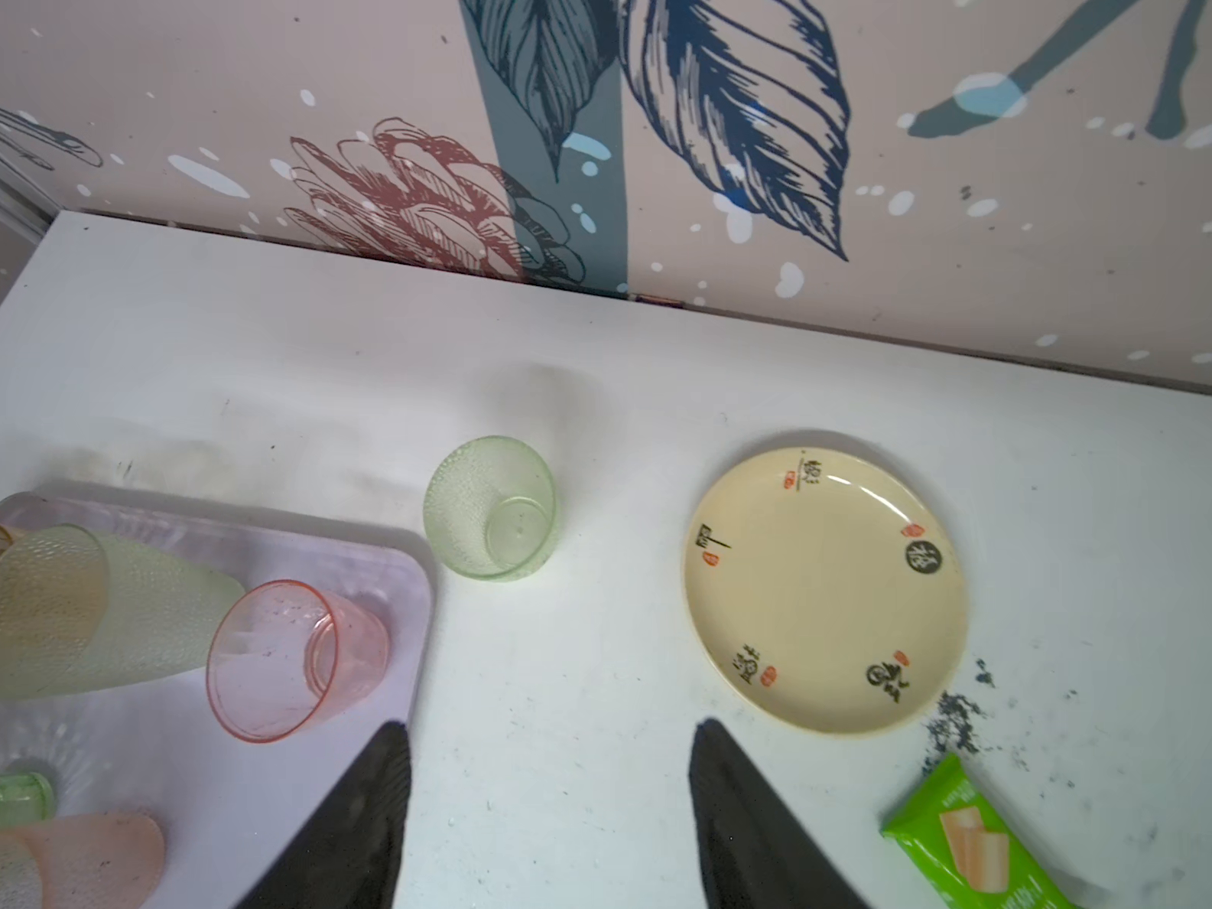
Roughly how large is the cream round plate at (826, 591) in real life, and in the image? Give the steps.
Actual size ≈ 14.8 cm
Edges: (732, 684), (917, 500)
Apparent size = √((917 − 732)² + (684 − 500)²) = 261 px
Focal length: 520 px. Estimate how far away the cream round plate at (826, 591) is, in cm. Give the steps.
Distance from the camera = focal length × actual size ÷ apparent size = 520 × 14.8 ÷ 261 = 29.5 cm
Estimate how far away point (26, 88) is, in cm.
40.9
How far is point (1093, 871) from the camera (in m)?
0.250
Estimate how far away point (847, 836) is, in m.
0.269
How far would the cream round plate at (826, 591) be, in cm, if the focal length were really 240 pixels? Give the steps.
Distance from the camera = focal length × actual size ÷ apparent size = 240 × 14.8 ÷ 261 = 13.6 cm
